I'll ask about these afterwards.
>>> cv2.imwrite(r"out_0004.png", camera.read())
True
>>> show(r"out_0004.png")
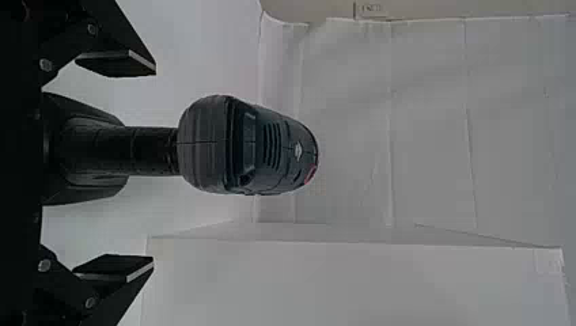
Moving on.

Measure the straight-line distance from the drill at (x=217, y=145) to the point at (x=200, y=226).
369 mm
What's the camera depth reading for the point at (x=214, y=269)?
297 mm
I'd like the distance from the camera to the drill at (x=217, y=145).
117 mm
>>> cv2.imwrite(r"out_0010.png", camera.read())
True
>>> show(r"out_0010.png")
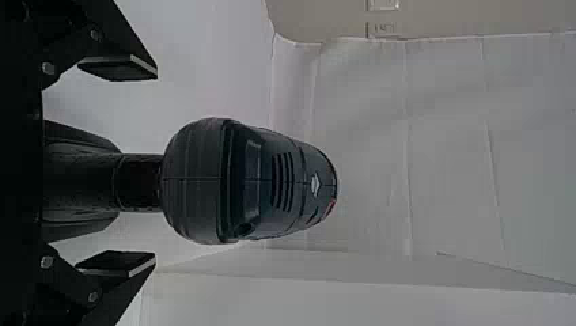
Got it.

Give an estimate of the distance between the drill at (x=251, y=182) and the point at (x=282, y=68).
901 mm
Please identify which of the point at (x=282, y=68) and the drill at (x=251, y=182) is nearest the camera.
the drill at (x=251, y=182)
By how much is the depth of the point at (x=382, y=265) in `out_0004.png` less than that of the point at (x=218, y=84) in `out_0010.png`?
202 mm
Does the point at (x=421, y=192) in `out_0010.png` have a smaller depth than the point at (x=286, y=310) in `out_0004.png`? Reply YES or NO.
NO
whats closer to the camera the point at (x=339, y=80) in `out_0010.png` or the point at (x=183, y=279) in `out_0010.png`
the point at (x=183, y=279) in `out_0010.png`
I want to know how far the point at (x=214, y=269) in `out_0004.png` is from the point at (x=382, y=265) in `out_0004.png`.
168 mm
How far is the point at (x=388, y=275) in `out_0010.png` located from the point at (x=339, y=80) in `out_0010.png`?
737 mm
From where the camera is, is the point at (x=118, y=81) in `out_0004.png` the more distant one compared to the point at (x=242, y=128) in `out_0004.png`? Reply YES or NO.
YES
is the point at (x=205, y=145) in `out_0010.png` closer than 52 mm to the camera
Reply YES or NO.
NO
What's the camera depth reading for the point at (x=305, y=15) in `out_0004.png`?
1043 mm
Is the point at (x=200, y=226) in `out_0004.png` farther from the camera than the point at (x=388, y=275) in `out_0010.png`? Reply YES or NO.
YES
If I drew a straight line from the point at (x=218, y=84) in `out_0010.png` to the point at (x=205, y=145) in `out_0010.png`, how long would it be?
421 mm
